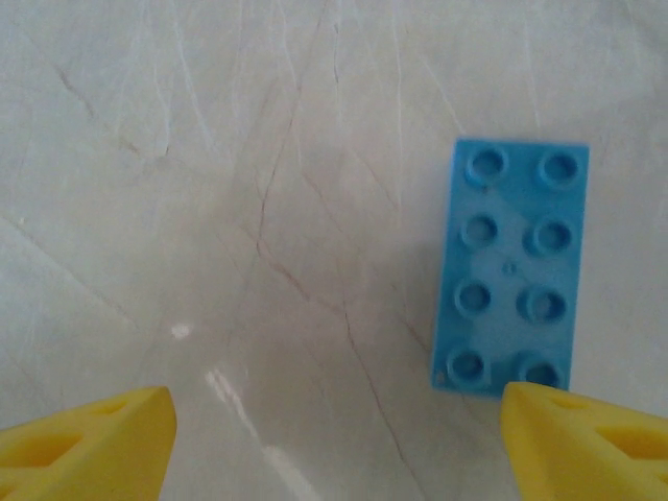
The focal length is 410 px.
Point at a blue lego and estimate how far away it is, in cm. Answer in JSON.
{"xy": [518, 193], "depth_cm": 9.9}
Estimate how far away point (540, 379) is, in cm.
9.5
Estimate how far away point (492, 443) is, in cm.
11.4
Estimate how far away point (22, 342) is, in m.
0.146
